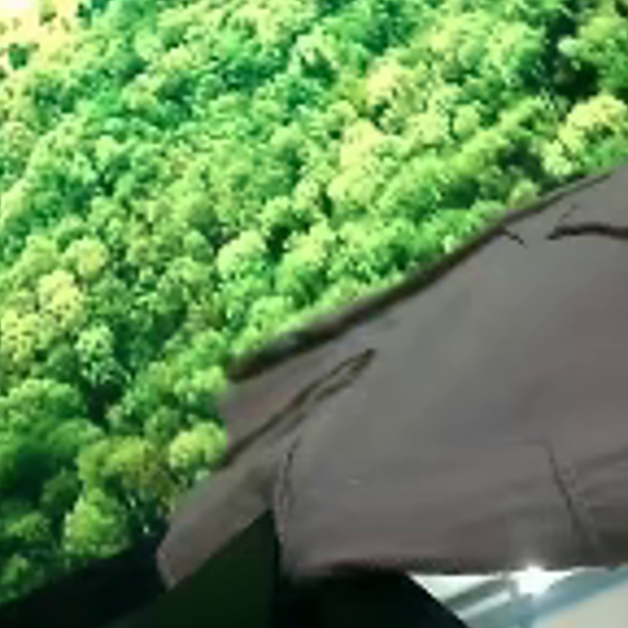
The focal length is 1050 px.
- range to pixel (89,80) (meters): 0.501
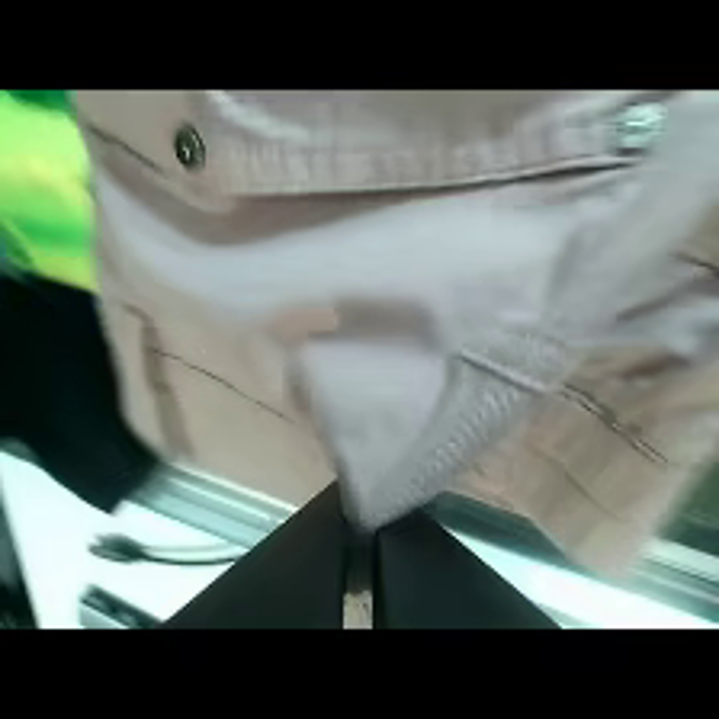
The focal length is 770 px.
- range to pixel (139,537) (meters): 0.471
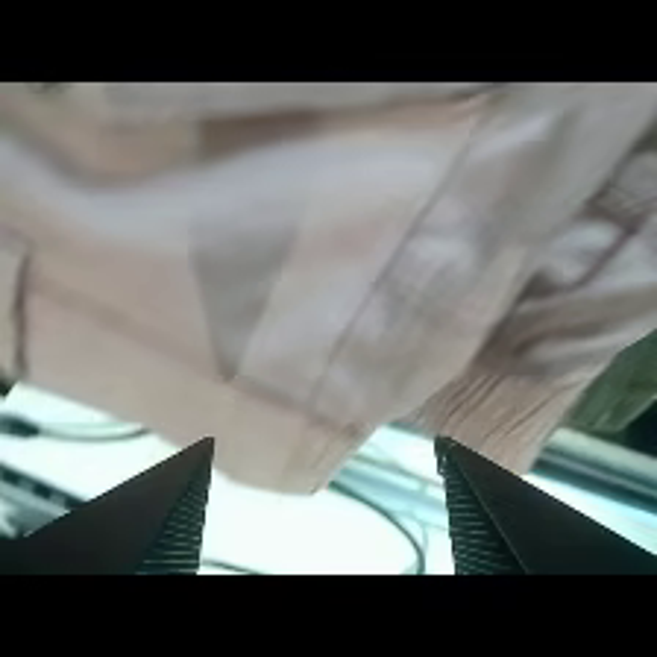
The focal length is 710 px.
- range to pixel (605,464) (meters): 0.330
